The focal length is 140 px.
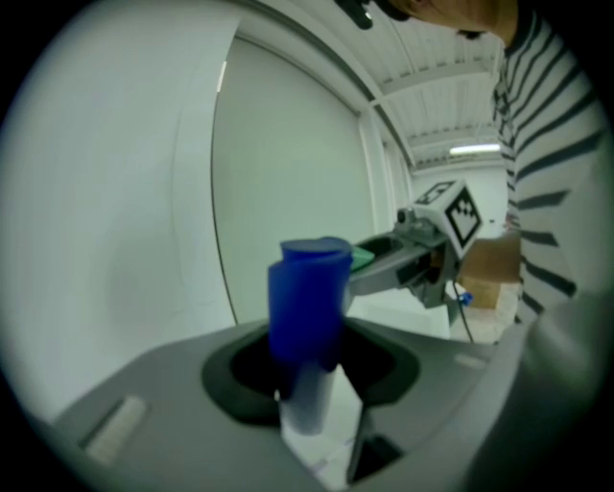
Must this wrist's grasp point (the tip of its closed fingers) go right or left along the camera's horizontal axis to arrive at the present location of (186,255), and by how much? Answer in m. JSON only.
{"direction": "left", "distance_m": 0.290}

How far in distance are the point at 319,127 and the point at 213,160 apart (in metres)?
0.83

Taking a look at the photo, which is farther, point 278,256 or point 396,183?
point 396,183

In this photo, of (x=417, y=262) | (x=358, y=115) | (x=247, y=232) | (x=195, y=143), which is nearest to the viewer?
(x=417, y=262)

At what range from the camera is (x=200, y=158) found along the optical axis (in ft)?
0.93

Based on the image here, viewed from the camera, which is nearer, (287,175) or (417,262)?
(417,262)

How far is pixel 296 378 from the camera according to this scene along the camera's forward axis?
0.08m

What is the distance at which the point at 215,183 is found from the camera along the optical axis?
17.38 inches

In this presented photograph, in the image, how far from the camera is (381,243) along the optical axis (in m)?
0.20

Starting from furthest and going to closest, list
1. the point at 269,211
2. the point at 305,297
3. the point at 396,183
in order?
1. the point at 396,183
2. the point at 269,211
3. the point at 305,297

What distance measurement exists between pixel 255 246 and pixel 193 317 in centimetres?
33.7

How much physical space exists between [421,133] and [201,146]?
355.3 centimetres

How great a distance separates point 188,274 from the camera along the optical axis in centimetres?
27.6

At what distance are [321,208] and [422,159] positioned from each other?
4327 millimetres

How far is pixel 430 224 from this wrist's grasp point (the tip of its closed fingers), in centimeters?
15.9

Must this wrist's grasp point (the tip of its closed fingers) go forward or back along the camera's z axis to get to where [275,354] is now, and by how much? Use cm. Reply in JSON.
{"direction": "back", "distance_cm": 3.5}

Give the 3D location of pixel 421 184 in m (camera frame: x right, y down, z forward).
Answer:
(3.297, -1.779, 3.410)

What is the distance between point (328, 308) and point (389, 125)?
289.8 cm

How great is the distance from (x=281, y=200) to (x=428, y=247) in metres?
0.62

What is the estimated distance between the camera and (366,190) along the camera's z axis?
141.8cm

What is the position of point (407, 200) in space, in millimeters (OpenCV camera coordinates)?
(2043, -944, 2592)

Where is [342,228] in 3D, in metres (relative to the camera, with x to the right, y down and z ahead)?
(0.241, -0.128, 1.029)

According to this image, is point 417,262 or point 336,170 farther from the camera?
point 336,170

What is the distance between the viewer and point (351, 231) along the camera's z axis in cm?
113.1

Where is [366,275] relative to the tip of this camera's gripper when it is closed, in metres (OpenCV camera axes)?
(0.052, -0.023, 0.031)

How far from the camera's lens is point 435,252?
0.13 metres

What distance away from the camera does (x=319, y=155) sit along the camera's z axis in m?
0.87
